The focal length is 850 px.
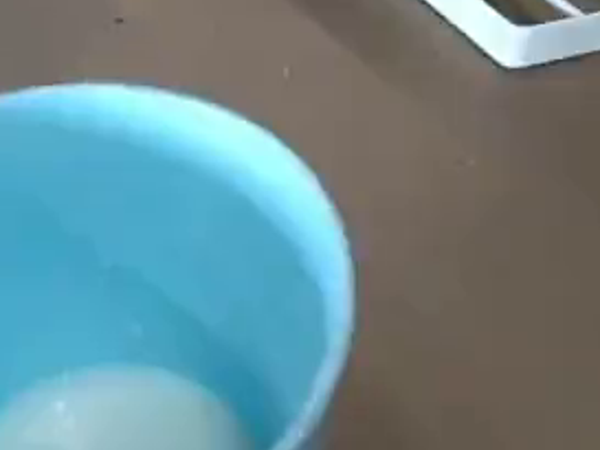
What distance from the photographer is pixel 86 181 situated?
13.2 cm

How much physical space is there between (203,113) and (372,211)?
0.12m

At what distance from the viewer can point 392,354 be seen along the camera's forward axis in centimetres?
19.9

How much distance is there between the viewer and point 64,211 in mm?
135

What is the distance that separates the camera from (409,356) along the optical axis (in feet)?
0.65

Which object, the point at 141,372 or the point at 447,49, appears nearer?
the point at 141,372

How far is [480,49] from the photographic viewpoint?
0.30m

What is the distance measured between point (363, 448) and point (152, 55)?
168 mm

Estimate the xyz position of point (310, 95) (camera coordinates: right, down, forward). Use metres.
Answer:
(0.003, -0.041, 0.276)

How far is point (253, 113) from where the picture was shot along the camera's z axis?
0.883ft

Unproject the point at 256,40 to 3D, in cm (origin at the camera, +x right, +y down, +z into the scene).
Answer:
(-1.6, -6.5, 30.1)

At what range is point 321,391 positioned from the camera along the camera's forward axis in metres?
0.09

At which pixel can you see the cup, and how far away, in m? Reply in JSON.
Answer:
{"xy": [47, 339], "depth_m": 0.150}

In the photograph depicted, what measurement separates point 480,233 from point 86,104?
13.3cm

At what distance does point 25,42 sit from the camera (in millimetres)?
299

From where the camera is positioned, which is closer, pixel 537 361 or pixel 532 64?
pixel 537 361

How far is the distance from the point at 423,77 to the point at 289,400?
17.4 cm

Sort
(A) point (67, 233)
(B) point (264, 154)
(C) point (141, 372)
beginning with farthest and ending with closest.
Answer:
1. (C) point (141, 372)
2. (A) point (67, 233)
3. (B) point (264, 154)
